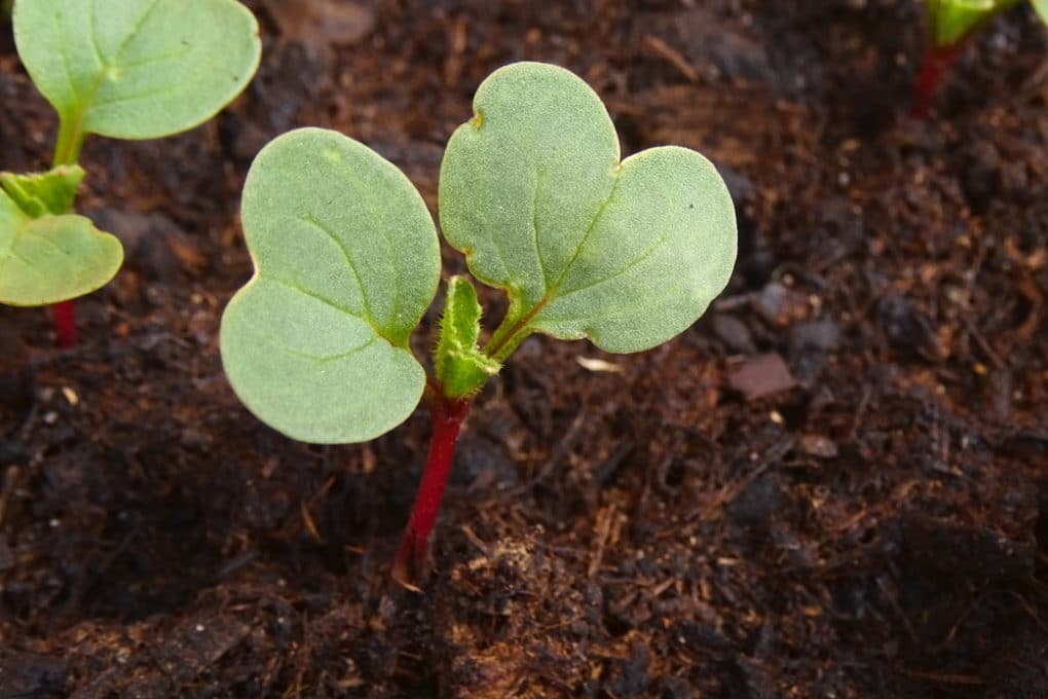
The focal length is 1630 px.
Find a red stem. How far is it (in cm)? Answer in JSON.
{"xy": [431, 487], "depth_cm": 13.6}
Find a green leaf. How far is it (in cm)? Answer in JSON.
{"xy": [331, 289], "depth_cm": 12.2}
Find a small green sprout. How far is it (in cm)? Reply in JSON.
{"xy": [511, 244], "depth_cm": 12.8}
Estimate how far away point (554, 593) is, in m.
0.138
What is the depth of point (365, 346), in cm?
12.2
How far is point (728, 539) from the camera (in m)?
0.151
